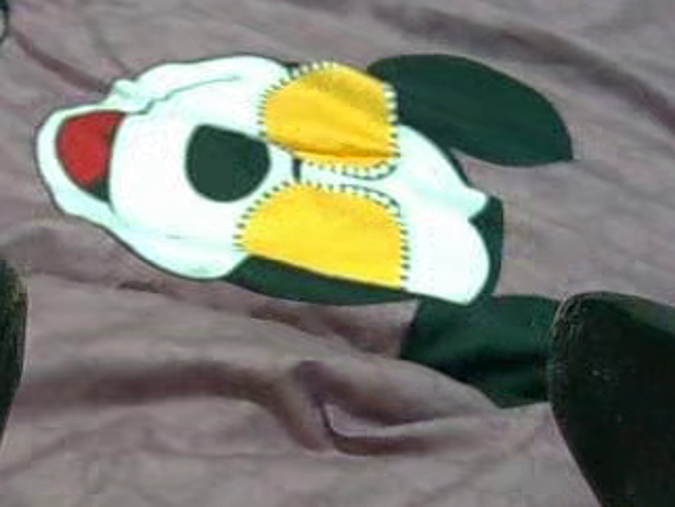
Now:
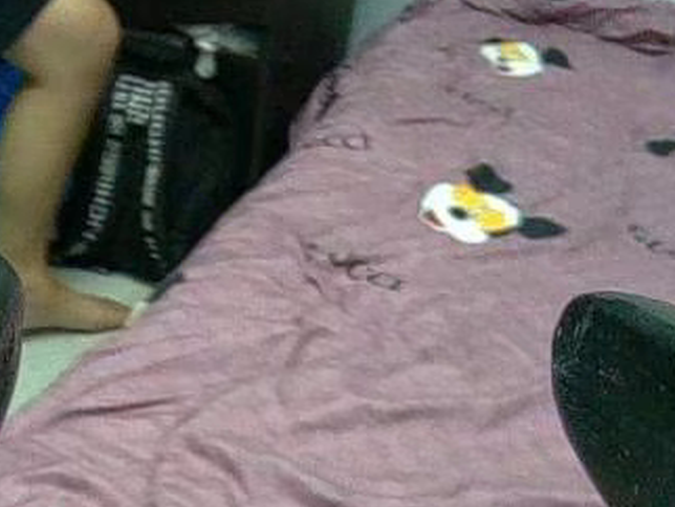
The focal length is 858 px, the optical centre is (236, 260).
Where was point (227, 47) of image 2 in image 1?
out of view
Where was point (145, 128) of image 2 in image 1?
out of view
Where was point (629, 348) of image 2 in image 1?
on the gripper
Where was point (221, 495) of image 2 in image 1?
out of view
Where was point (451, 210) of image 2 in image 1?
out of view
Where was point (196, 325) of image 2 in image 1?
out of view
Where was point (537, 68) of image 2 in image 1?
out of view
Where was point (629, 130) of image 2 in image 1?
out of view
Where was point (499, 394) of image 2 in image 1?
out of view
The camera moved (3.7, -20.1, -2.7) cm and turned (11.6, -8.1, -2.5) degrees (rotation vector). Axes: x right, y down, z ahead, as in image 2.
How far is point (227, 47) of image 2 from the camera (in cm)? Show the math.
Same point in image 1: out of view, so can't triangulate
Depth by eye: about 120.2 cm
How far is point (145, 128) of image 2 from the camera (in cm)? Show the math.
Same point in image 1: out of view, so can't triangulate
Depth by eye: about 126.6 cm
